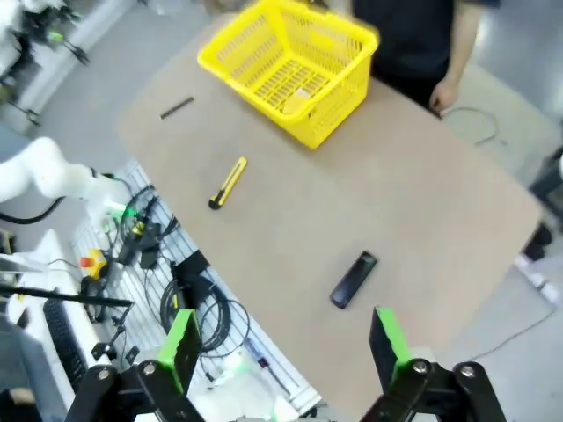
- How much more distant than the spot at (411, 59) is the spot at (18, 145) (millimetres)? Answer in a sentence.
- Depth-wise, the spot at (18, 145) exceeds the spot at (411, 59) by 2092 mm.
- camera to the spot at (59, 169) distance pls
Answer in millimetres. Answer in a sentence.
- Measured from the camera, the spot at (59, 169) is 750 mm away.
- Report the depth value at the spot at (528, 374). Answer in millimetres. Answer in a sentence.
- The distance from the camera to the spot at (528, 374) comes out to 1055 mm.
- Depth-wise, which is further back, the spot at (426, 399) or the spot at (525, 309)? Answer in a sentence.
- Comparing the spot at (525, 309) and the spot at (426, 399), the more distant object is the spot at (525, 309).
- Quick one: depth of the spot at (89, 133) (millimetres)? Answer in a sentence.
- The spot at (89, 133) lies at roughly 2544 mm from the camera.
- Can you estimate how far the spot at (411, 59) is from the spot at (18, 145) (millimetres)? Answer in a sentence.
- In the real scene, the spot at (18, 145) and the spot at (411, 59) are separated by 4119 mm, point to point.
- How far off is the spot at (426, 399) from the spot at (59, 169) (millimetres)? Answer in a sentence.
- Between the spot at (59, 169) and the spot at (426, 399), the distance is 971 mm.
